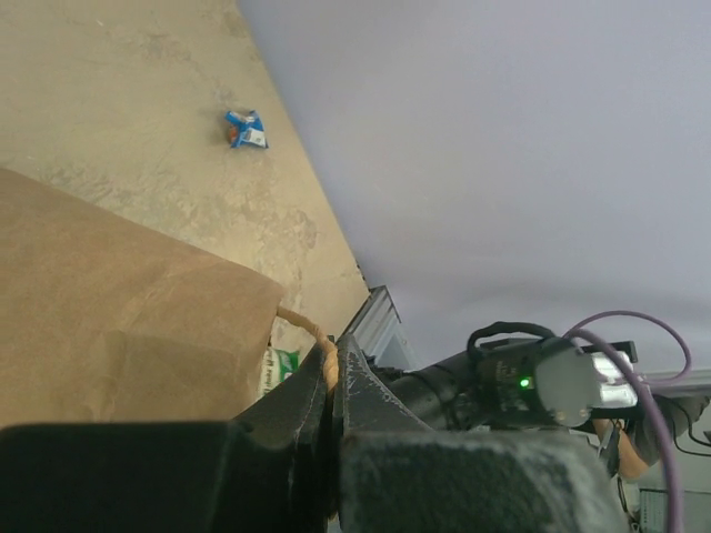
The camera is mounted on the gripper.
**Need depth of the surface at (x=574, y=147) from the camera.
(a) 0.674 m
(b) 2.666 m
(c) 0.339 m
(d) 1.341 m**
a

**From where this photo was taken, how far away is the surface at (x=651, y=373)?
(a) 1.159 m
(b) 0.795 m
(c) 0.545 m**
b

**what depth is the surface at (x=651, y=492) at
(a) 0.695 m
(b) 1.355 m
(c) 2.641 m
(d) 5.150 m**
c

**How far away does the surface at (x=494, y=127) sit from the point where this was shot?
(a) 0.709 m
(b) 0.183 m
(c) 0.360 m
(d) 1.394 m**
a

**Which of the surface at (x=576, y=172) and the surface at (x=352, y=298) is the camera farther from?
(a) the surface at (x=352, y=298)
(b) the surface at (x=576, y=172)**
a

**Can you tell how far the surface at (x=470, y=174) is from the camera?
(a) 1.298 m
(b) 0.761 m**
b

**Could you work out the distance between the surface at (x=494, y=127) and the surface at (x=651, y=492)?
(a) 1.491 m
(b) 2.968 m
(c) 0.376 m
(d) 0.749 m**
b

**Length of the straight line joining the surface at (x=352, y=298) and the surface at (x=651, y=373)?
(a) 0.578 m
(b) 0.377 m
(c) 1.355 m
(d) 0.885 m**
a

